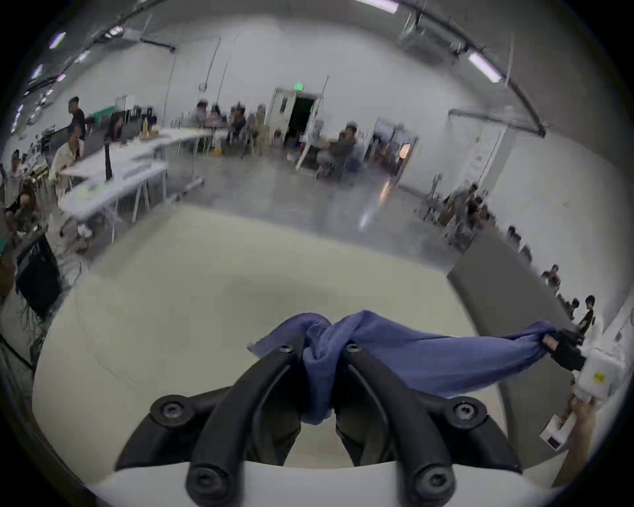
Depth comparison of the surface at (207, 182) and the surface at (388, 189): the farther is the surface at (388, 189).
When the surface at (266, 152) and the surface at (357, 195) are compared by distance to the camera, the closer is the surface at (357, 195).
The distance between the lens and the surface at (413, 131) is 17 feet.
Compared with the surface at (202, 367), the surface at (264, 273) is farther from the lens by 1 foot.
